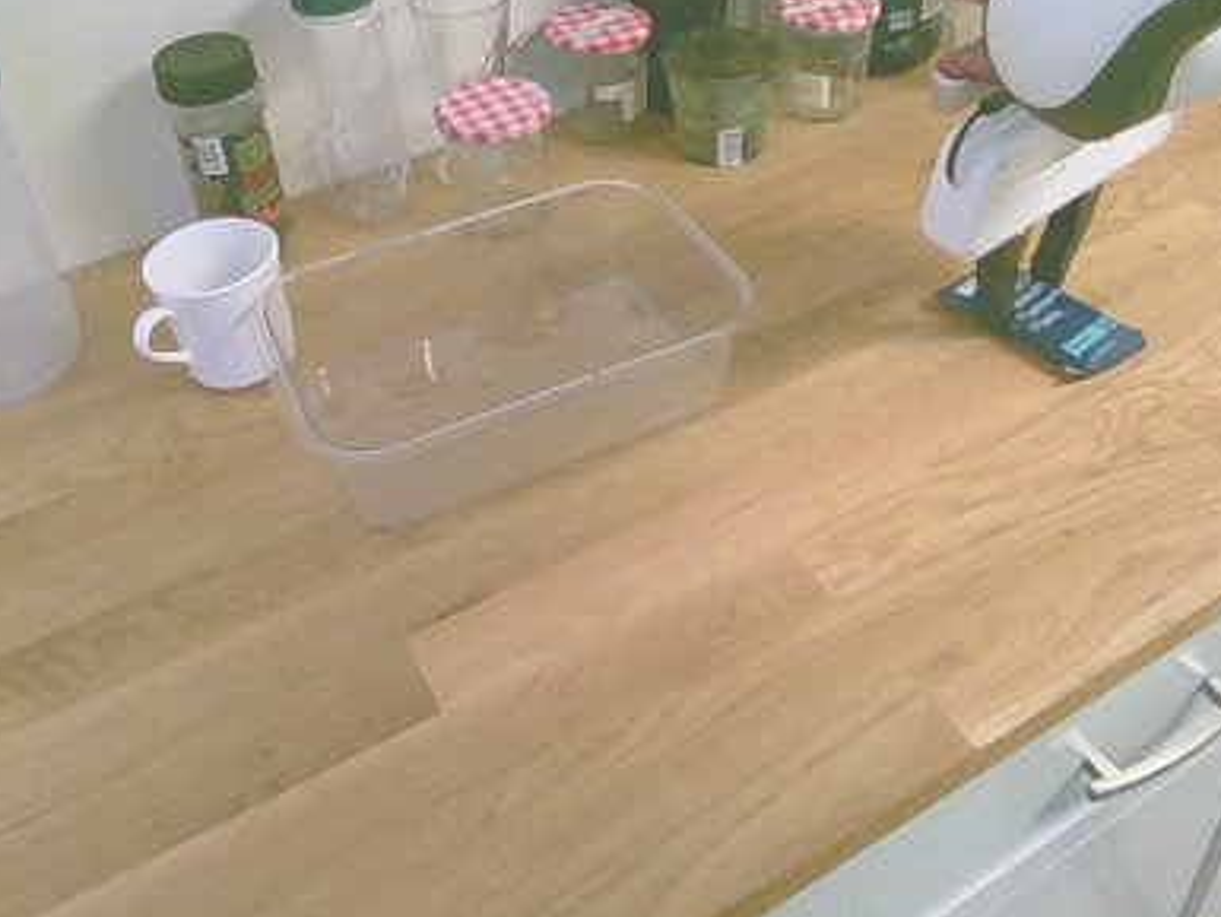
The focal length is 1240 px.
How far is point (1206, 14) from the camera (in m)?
0.46
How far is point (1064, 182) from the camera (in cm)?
70.7
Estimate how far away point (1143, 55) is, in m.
0.49
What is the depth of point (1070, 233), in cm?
77.1
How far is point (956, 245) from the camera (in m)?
0.68
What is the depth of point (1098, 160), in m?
0.72
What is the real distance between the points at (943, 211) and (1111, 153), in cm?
12.8
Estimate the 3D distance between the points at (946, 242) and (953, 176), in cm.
4.4
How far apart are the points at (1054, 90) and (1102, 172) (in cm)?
23.3
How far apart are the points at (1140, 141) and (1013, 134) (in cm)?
13.7
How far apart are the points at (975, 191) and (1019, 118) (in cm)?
4.8
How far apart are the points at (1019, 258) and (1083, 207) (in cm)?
5.8
